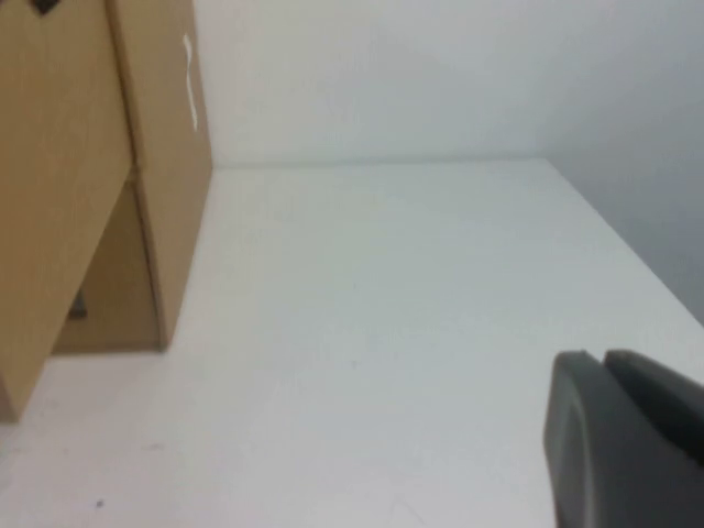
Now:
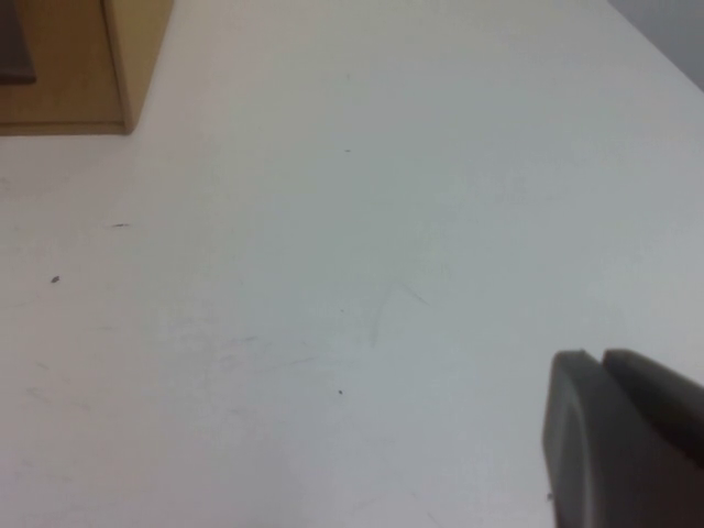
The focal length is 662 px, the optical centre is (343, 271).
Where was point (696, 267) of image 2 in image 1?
hidden
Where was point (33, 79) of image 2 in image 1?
[84, 313]
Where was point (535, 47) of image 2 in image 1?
[517, 247]
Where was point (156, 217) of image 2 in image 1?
[188, 438]
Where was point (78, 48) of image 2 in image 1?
[124, 288]
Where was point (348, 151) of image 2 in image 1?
[354, 361]
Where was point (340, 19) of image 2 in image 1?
[346, 222]
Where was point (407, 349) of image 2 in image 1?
out of view
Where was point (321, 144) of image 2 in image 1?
[331, 355]
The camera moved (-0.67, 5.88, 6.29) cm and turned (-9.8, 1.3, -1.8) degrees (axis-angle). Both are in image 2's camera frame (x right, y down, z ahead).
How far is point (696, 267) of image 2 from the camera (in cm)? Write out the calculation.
Same point in image 1: hidden, so can't triangulate
Depth ≈ 33.6 cm
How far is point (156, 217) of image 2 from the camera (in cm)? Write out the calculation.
Same point in image 1: (188, 438)
Lens distortion: small
With the camera's turn undone = (188, 438) rotated by (9.8, -1.3, 1.8) degrees = (173, 317)
Disparity in y = 317 - 217 = 100 px
Pixels from centre = 317 - 271 = 46 px
Depth = (focal length * move down - pixels from centre * move ahead) / disparity = (662 * 5.88 - 46 * 6.29) / 100 = (3892.56 - 289.34) / 100 = 3603.22 / 100 = 36.0 cm
